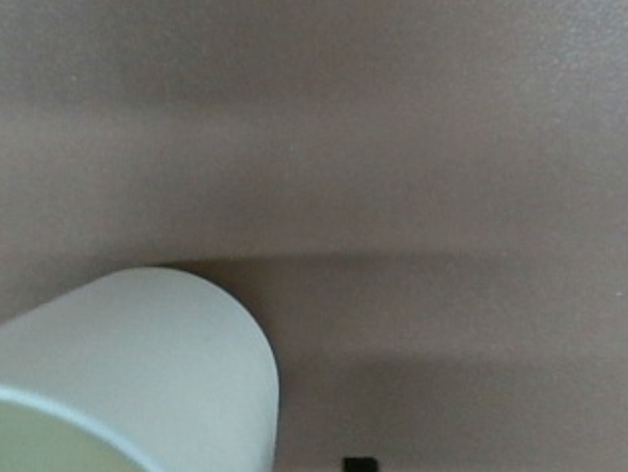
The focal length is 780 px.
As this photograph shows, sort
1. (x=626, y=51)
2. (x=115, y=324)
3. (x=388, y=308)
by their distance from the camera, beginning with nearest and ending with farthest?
(x=115, y=324), (x=626, y=51), (x=388, y=308)

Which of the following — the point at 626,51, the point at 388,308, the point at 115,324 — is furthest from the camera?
the point at 388,308

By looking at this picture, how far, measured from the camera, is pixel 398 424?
18.6 cm

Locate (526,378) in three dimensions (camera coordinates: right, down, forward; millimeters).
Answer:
(49, 33, 179)

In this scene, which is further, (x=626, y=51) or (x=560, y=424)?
(x=560, y=424)

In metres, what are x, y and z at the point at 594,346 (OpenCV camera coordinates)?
(0.064, 0.025, 0.175)

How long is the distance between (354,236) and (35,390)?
0.290ft

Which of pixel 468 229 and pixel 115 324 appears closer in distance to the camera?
pixel 115 324

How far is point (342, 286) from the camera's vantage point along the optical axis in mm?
179

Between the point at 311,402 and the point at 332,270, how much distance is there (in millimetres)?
34

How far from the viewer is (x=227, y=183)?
176 mm

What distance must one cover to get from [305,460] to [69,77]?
107 mm

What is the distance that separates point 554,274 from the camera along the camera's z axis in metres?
0.172

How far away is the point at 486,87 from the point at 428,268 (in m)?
0.042

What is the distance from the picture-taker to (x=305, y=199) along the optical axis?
0.175 m

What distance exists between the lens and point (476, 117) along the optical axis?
0.541ft

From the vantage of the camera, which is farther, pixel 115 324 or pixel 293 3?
pixel 293 3

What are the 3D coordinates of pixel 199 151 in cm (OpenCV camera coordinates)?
(-2.6, -1.9, 17.5)

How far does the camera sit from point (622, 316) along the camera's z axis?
0.172 meters

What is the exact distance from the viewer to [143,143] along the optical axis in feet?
0.578

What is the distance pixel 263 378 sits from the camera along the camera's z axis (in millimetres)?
168

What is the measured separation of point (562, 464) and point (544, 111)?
3.30 inches

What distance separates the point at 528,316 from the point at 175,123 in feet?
0.297
